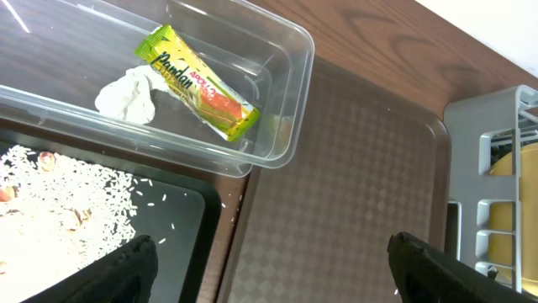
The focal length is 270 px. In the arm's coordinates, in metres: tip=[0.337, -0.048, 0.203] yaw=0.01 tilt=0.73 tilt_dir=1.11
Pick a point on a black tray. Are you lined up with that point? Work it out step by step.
Black tray: pixel (191, 209)
Going straight down, the gripper lands at: (194, 216)
Error right in the image: about -0.003 m
Error up in the image: about 0.007 m
Image right, in the arm's axes = (cos(yaw), sin(yaw)) = (cos(0.01), sin(0.01)) = (1.000, 0.010)
Image up, in the arm's axes = (-sin(yaw), cos(yaw)) = (-0.010, 1.000)
Move = error right * image right + error up * image up = -0.003 * (1.000, 0.010) + 0.007 * (-0.010, 1.000) = (-0.003, 0.007) m
Target = tip + move = (0.337, -0.048) + (-0.003, 0.007) = (0.334, -0.041) m
Length of the move = sqrt((-0.003)^2 + 0.007^2) = 0.008 m
Lined up (within 0.02 m)? 0.008 < 0.02, so yes
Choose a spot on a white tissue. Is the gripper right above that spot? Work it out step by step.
White tissue: pixel (123, 103)
Going straight down, the gripper lands at: (194, 216)
Error right in the image: about -0.072 m
Error up in the image: about 0.103 m
Image right, in the arm's axes = (cos(yaw), sin(yaw)) = (cos(0.01), sin(0.01)) = (1.000, 0.010)
Image up, in the arm's axes = (-sin(yaw), cos(yaw)) = (-0.010, 1.000)
Move = error right * image right + error up * image up = -0.072 * (1.000, 0.010) + 0.103 * (-0.010, 1.000) = (-0.073, 0.102) m
Target = tip + move = (0.337, -0.048) + (-0.073, 0.102) = (0.264, 0.054) m
Length of the move = sqrt((-0.073)^2 + 0.102^2) = 0.125 m
Lined up (within 0.02 m)? 0.125 >= 0.02, so no
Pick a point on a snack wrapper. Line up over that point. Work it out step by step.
Snack wrapper: pixel (215, 103)
Going straight down, the gripper lands at: (194, 216)
Error right in the image: about 0.013 m
Error up in the image: about 0.120 m
Image right, in the arm's axes = (cos(yaw), sin(yaw)) = (cos(0.01), sin(0.01)) = (1.000, 0.010)
Image up, in the arm's axes = (-sin(yaw), cos(yaw)) = (-0.010, 1.000)
Move = error right * image right + error up * image up = 0.013 * (1.000, 0.010) + 0.120 * (-0.010, 1.000) = (0.012, 0.120) m
Target = tip + move = (0.337, -0.048) + (0.012, 0.120) = (0.349, 0.072) m
Length of the move = sqrt(0.012^2 + 0.120^2) = 0.121 m
Lined up before moving (within 0.02 m)? 0.121 >= 0.02, so no
